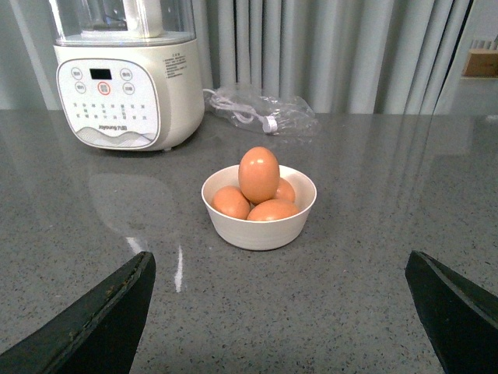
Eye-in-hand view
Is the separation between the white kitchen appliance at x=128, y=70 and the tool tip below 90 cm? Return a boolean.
true
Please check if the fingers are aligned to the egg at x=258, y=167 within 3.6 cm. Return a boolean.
false
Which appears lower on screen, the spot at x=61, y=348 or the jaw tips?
the spot at x=61, y=348
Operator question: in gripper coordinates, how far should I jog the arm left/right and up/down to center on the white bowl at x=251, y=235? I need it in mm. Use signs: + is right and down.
(-7, 111)
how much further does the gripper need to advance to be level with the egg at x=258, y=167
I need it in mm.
198
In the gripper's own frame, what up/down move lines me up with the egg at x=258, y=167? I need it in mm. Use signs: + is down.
62
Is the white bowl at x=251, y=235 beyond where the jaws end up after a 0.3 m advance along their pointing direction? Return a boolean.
false
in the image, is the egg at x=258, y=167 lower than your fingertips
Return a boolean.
false
